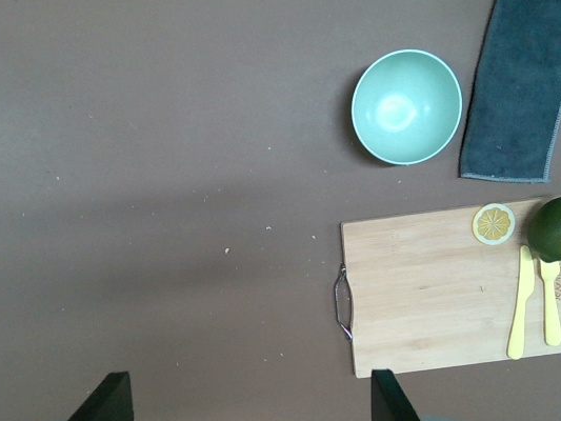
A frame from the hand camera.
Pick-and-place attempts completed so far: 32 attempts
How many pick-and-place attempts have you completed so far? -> I have completed 32 attempts so far.
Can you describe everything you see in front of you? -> A light wooden board with a metal handle holds a lemon slice, a pale yellow knife and fork, and a dark green round item that is partly cut off by the edge of the view. Above the board are an empty mint-green bowl and a dark blue-green cloth. The left side of the surface is mostly bare, apart from a few small pale specks.
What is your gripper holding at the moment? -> Nothing visible
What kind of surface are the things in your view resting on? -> They are on a plain, flat grey-brown surface.
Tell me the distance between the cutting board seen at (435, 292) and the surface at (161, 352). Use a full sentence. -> Taking depth into account, the cutting board seen at (435, 292) and the surface at (161, 352) are 40.8cm apart.
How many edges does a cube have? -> 12 edges
